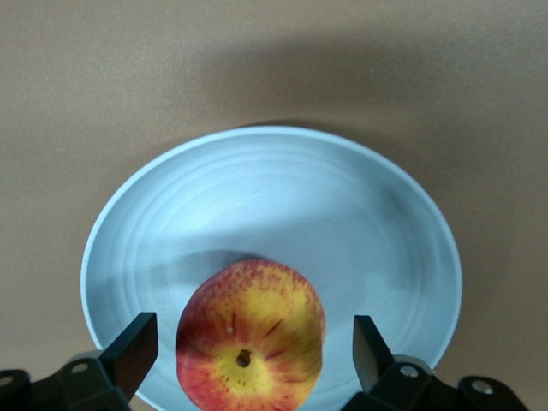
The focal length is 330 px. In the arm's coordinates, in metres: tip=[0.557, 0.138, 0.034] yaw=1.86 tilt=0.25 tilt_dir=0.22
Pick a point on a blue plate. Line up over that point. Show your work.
Blue plate: at (303, 199)
Where the gripper would land: (255, 334)
Offset right in the image: about 0.025 m
Offset up in the image: about 0.060 m
Image right, in the arm's axes = (cos(yaw), sin(yaw)) = (cos(1.86), sin(1.86)) = (-0.285, 0.958)
Image up, in the arm's axes = (-sin(yaw), cos(yaw)) = (-0.958, -0.285)
Move = offset right * image right + offset up * image up = 0.025 * (-0.285, 0.958) + 0.060 * (-0.958, -0.285) = (-0.065, 0.007) m
New position = tip + move = (0.557, 0.138) + (-0.065, 0.007) = (0.492, 0.145) m
Length of the move = sqrt((-0.065)^2 + 0.007^2) = 0.065 m
Lined up before the move (within 0.02 m)? 0.065 >= 0.02, so no
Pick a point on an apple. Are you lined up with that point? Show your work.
Apple: at (252, 327)
Where the gripper would land: (255, 334)
Offset right in the image: about 0.001 m
Offset up in the image: about 0.023 m
Image right, in the arm's axes = (cos(yaw), sin(yaw)) = (cos(1.86), sin(1.86)) = (-0.285, 0.958)
Image up, in the arm's axes = (-sin(yaw), cos(yaw)) = (-0.958, -0.285)
Move = offset right * image right + offset up * image up = 0.001 * (-0.285, 0.958) + 0.023 * (-0.958, -0.285) = (-0.022, -0.006) m
New position = tip + move = (0.557, 0.138) + (-0.022, -0.006) = (0.535, 0.132) m
Length of the move = sqrt((-0.022)^2 + (-0.006)^2) = 0.023 m
Lined up (within 0.02 m)? 0.023 >= 0.02, so no
